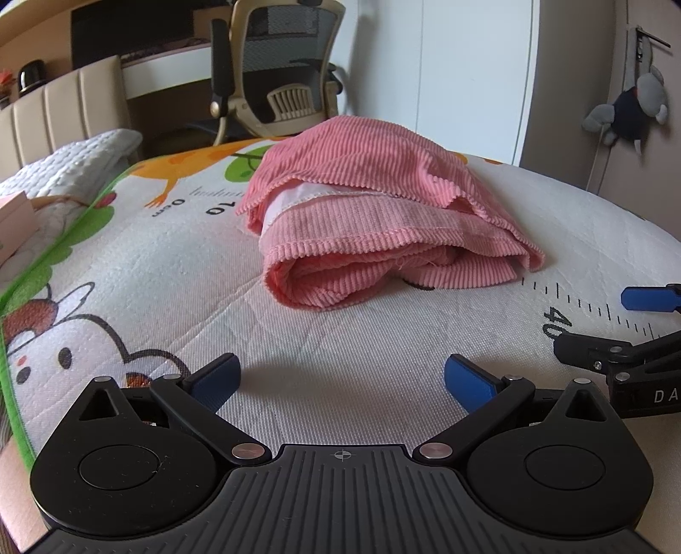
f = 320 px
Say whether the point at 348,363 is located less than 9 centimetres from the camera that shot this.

Nope

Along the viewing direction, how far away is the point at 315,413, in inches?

Roughly 5.3 inches from the viewpoint.

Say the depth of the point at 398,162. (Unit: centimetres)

About 20.9 centimetres from the camera.

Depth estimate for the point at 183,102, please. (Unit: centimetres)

Close to 120.7 centimetres.

